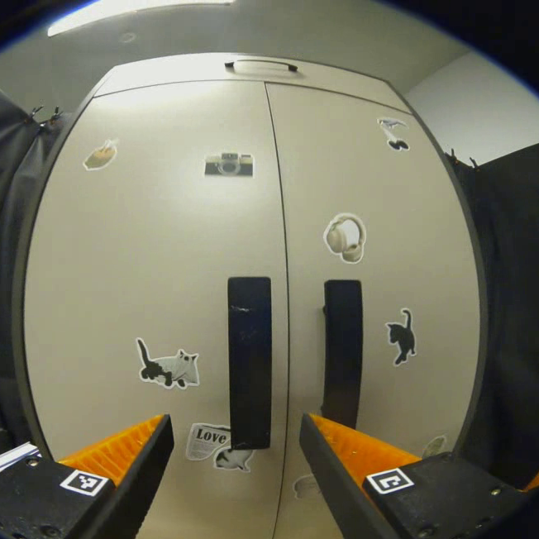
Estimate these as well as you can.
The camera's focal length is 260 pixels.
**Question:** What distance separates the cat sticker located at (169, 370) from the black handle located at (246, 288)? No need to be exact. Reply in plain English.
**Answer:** About 10 cm apart.

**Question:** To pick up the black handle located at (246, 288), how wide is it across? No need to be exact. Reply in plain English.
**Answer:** I'd put it at 3 cm.

